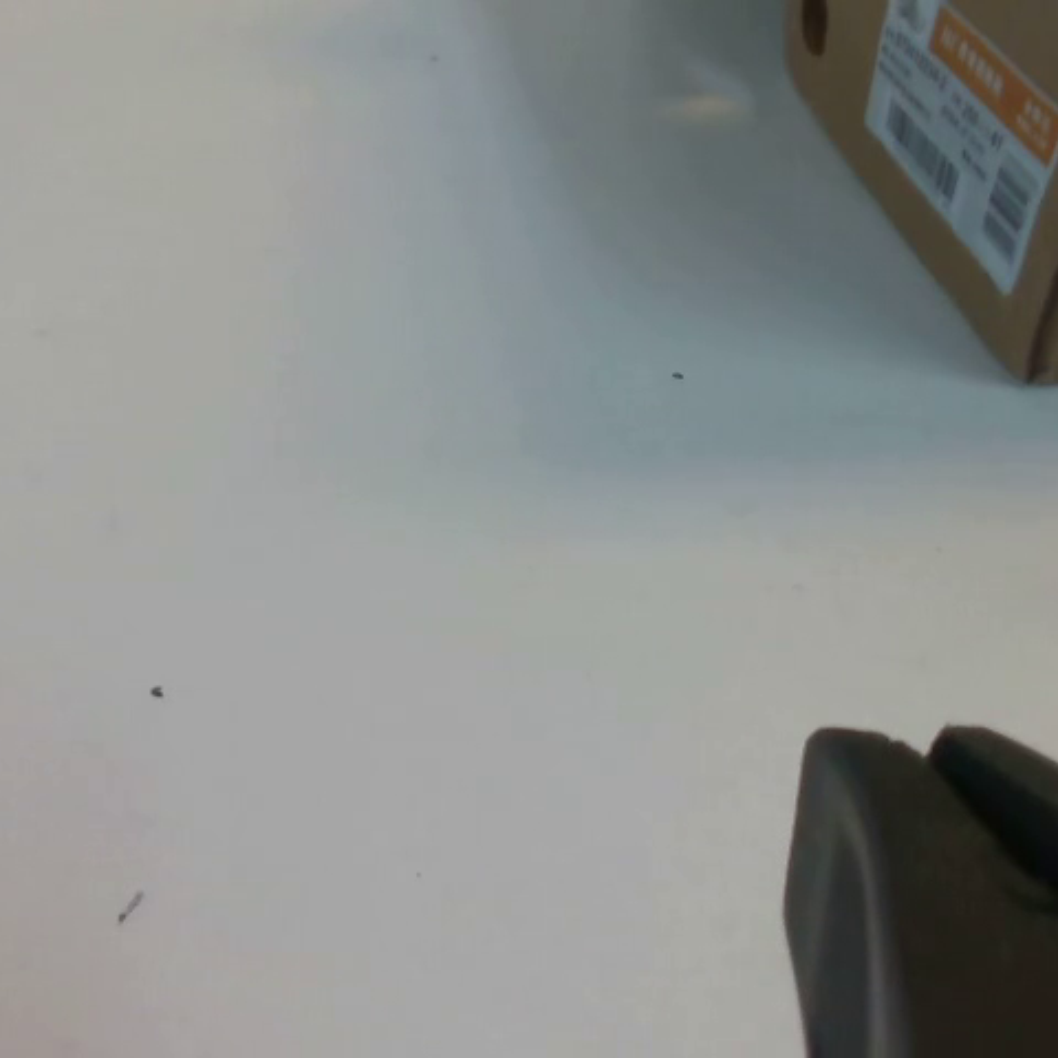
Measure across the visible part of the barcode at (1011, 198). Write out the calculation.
True span ~ 2.2 cm
Endpoints: (996, 250), (1021, 167)
Span in pixels = sqrt((1021 - 996)**2 + (250 - 167)**2) = 87 px
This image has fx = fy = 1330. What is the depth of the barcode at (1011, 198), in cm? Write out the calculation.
Distance from the camera = focal length * true span / span in pixels = 1330 * 2.2 / 87 = 33.6 cm
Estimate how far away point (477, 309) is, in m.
0.386
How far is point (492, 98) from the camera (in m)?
0.488
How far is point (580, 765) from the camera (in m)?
0.265
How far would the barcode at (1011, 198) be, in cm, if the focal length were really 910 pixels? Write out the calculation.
Distance from the camera = focal length * true span / span in pixels = 910 * 2.2 / 87 = 23.0 cm
